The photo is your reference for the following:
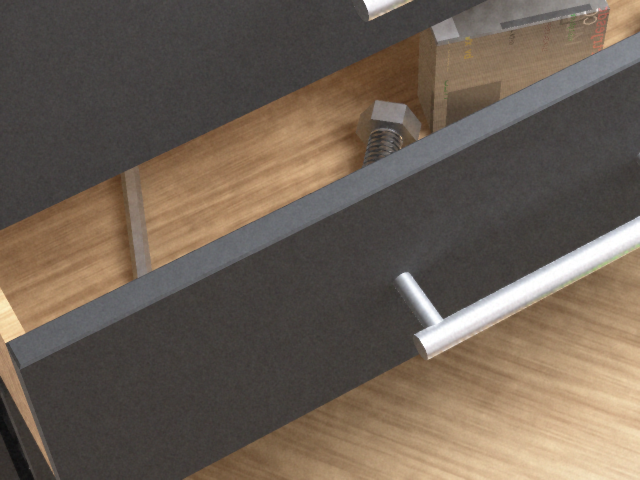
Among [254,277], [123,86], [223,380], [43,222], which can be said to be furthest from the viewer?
[43,222]

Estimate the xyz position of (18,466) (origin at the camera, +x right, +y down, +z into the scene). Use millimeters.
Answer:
(-157, 118, 876)

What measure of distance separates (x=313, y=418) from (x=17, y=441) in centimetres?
15.7

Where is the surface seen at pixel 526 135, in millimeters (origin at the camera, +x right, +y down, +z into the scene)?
(77, -39, 630)

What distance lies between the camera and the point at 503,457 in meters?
0.886

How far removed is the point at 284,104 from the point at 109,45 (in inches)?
10.60

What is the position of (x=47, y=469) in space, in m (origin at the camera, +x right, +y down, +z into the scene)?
(-0.131, 0.110, 0.808)

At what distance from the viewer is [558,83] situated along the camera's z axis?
2.057ft

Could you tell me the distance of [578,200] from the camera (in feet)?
2.277

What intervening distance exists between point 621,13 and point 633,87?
0.617 ft

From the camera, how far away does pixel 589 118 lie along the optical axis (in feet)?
2.119

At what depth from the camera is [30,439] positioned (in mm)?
778

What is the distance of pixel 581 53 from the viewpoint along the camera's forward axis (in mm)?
762

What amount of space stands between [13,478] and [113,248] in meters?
0.141

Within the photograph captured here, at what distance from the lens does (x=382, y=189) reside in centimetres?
60.4

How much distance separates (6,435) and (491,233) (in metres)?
0.332

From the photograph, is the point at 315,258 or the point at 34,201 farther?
the point at 315,258

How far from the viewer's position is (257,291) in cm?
61.2

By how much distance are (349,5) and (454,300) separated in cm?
16.6

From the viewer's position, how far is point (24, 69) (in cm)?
52.3

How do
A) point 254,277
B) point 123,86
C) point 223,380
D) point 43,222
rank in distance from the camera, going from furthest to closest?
1. point 43,222
2. point 223,380
3. point 254,277
4. point 123,86

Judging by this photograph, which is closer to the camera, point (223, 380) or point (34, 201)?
point (34, 201)
